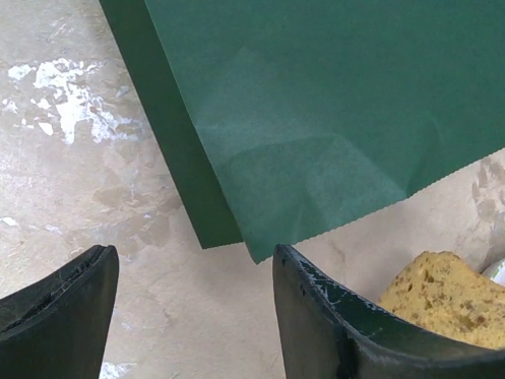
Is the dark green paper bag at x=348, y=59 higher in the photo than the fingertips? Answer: Yes
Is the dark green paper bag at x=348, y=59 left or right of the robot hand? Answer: Right
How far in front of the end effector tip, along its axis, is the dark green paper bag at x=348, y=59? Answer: 87 millimeters
